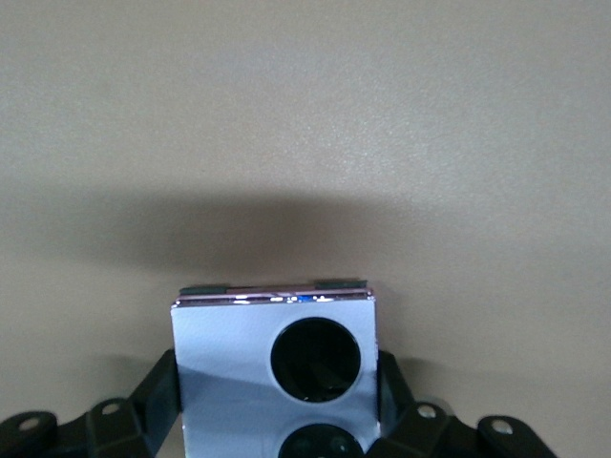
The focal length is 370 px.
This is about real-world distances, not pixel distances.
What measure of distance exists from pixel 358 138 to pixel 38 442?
0.135 meters

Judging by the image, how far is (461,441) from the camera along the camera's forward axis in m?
0.102

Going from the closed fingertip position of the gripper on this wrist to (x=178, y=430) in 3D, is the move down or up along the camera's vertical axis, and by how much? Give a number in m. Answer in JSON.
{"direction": "down", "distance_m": 0.026}

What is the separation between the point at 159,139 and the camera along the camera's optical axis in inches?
5.63

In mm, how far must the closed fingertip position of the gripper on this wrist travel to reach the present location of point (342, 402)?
36

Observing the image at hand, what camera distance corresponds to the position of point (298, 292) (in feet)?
0.450

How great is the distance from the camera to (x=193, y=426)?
0.138 m

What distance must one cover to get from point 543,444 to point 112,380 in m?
0.155

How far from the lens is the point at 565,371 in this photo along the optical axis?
0.486ft

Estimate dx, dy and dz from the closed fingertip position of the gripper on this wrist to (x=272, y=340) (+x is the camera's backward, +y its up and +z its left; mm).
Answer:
(29, 20, 2)

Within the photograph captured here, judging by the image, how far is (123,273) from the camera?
5.87 inches

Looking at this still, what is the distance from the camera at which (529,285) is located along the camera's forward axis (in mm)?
145

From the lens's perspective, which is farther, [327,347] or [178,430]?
[178,430]

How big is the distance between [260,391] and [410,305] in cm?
6.7

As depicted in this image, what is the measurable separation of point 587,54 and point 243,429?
0.623 ft

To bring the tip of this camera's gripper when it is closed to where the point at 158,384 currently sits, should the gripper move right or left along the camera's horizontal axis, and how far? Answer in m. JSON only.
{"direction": "left", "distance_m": 0.040}

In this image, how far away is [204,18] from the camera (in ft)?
0.453

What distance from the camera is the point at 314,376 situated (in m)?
0.135

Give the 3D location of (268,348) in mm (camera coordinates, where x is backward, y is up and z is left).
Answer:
(-135, -43, 14)

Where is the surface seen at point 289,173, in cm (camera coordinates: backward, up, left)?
(-14.3, 2.2, 0.7)

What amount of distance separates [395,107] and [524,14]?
5.7 cm

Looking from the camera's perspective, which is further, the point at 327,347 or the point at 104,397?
the point at 104,397

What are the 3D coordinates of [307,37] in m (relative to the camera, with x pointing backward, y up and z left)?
(-0.138, 0.072, 0.000)

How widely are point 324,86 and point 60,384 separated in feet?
0.538
